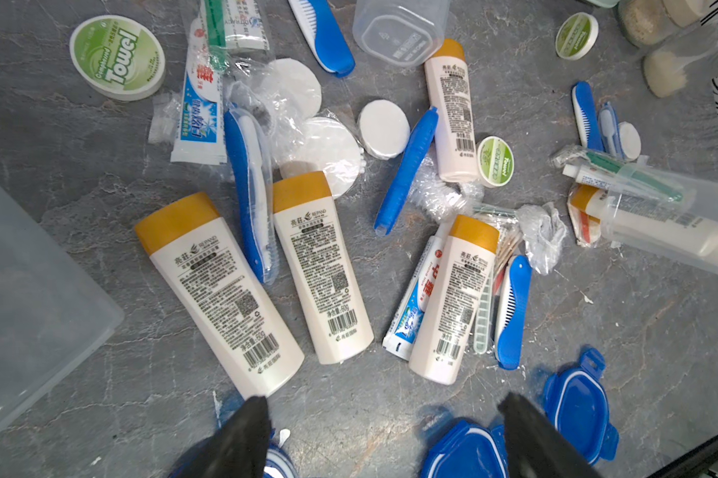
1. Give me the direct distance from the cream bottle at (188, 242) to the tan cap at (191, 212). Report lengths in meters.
Close to 0.016m.
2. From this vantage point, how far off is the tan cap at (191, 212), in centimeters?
19.6cm from the camera.
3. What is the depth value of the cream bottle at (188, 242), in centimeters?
Close to 19.2cm.
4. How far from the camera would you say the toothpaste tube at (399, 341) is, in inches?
It's about 10.3in away.
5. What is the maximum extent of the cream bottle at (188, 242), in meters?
Looks like 0.118m.
